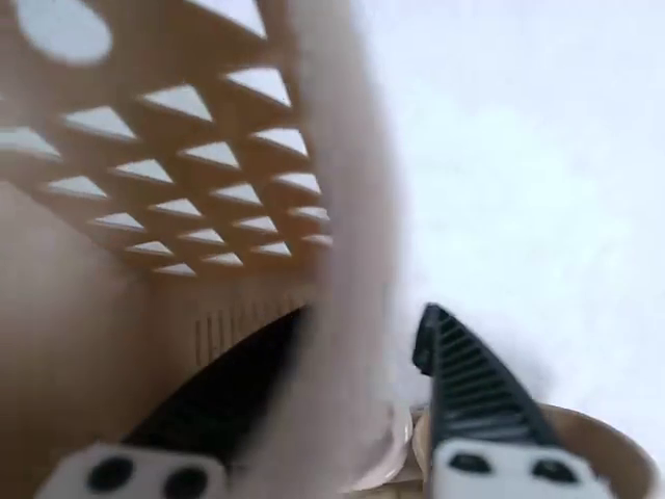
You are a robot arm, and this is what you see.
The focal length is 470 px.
Camera distance of the spot at x=482, y=99 (cm)? 19.5 cm.
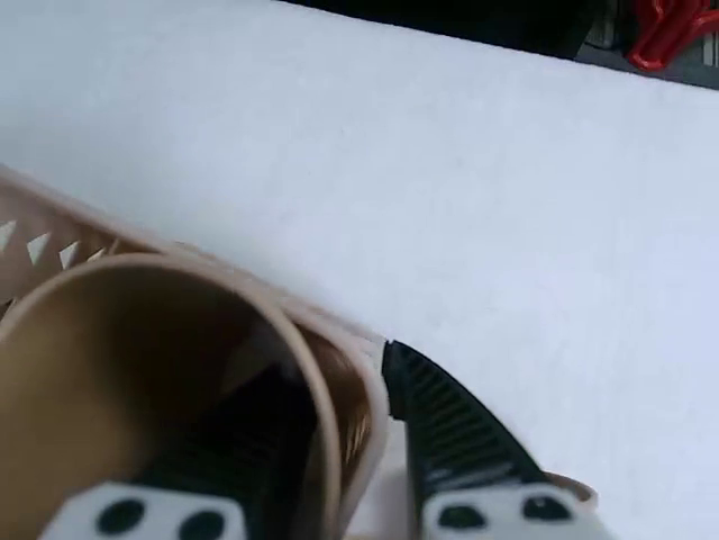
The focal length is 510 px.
Camera distance of the spot at x=656, y=133 (cm)? 30.2 cm.
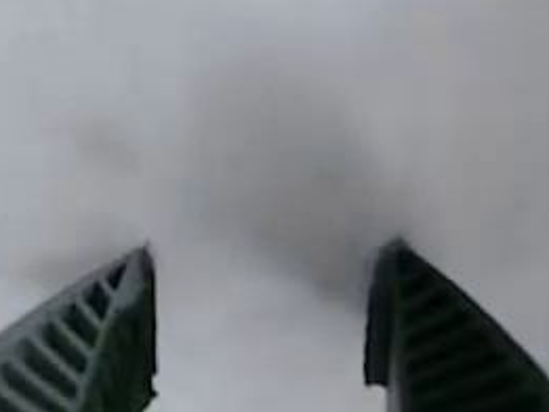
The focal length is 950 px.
Camera distance of the spot at x=470, y=158 (cm)? 13.2 cm.
